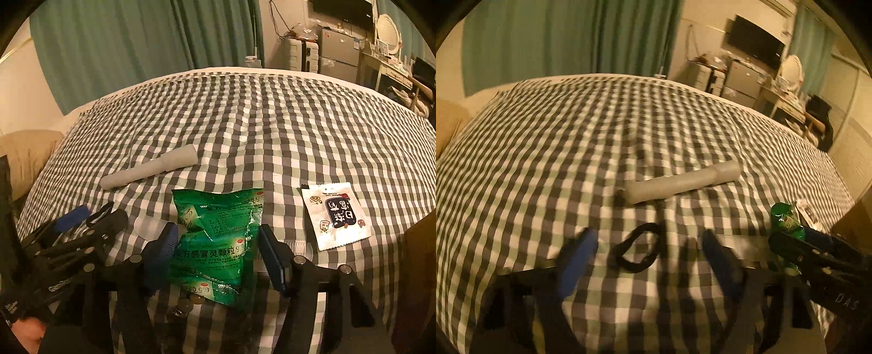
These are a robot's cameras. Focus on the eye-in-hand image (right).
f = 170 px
distance camera to the spot at pixel (521,132): 7 in
the spot at pixel (790,184) depth: 7 in
the spot at pixel (652,79) compared to the spot at pixel (565,66), nearer: the spot at pixel (652,79)
